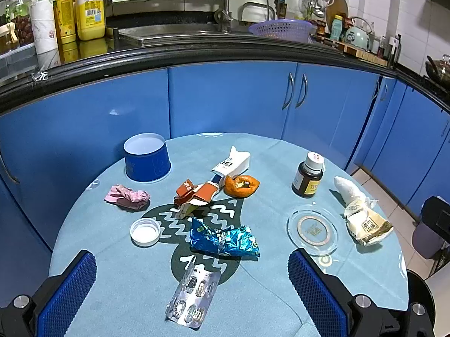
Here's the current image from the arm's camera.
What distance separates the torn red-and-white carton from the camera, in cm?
31.5
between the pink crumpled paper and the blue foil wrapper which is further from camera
pink crumpled paper
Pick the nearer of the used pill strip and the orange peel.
used pill strip
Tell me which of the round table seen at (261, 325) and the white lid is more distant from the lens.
white lid
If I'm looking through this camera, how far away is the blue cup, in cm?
35.6
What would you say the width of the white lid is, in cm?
4.2
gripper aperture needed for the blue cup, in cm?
7.2
